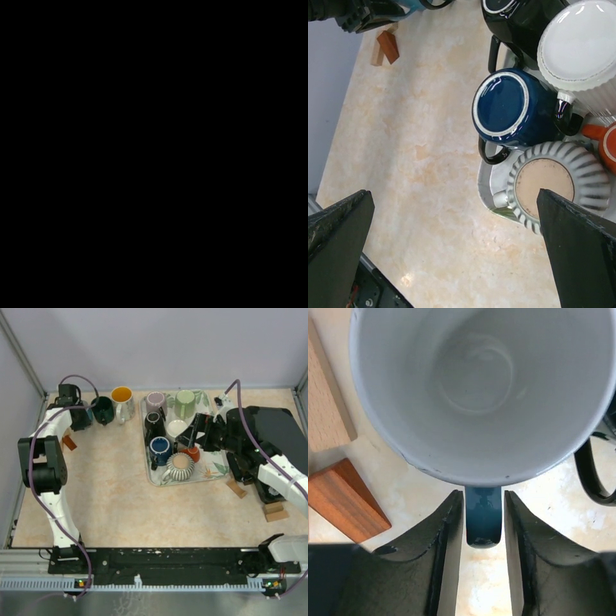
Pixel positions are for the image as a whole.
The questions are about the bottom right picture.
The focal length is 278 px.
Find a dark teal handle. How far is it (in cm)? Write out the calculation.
Position in the image: (484, 519)
Edges: (466, 517), (501, 516)
Span in the image = √((501 − 466)² + (517 − 516)²) = 35 px
True span ≈ 1.5 cm
Distance from the camera = focal length × true span / span in the image = 278 × 1.5 / 35 = 11.9 cm
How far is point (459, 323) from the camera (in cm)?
12.8
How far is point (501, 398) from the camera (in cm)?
14.0
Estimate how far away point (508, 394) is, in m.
0.139
